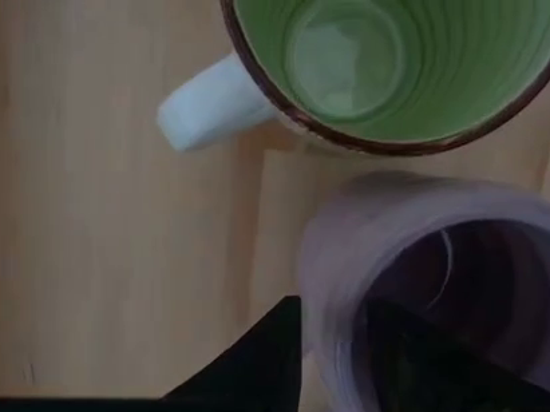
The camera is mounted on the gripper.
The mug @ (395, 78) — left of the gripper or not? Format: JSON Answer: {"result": false}
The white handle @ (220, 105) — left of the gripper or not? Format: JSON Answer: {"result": true}
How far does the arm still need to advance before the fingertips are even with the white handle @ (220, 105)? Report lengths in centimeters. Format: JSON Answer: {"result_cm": 2.7}
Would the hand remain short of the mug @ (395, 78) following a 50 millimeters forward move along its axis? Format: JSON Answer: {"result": true}
